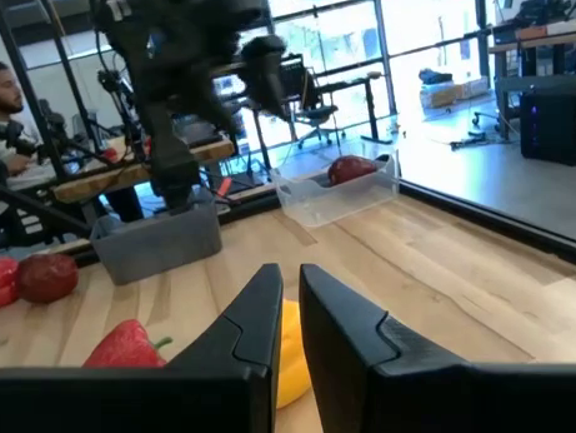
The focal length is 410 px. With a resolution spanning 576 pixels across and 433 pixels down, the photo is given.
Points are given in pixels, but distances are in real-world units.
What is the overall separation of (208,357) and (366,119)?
160.86 inches

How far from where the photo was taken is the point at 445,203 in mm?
610

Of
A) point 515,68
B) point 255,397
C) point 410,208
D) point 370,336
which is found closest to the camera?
point 255,397

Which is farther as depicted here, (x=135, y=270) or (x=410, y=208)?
(x=410, y=208)

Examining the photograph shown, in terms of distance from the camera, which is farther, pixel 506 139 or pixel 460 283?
pixel 506 139

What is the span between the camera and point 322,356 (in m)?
0.082

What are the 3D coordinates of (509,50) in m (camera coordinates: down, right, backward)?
(-1.305, 1.739, -3.331)

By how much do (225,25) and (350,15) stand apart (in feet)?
12.724

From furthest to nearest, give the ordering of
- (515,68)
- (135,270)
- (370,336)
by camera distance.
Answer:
(515,68) > (135,270) > (370,336)

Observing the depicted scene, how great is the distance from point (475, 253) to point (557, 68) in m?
3.622

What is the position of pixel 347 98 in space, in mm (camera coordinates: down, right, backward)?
(-1107, 556, -3882)

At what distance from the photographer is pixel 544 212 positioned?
2472 mm

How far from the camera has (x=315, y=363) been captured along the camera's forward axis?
0.088 metres

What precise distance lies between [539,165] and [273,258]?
128.84 inches

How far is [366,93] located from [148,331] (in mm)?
3778

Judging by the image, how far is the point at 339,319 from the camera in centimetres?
7.5

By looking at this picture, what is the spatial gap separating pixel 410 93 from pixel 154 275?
3975 millimetres

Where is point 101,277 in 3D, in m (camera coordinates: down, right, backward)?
(0.099, -0.305, -0.645)

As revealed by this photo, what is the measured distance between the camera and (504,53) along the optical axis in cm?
354.6

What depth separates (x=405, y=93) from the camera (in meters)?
4.092

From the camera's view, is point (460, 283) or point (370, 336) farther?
point (460, 283)

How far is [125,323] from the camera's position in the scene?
0.372 m

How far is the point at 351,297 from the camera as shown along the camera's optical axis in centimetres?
8.5
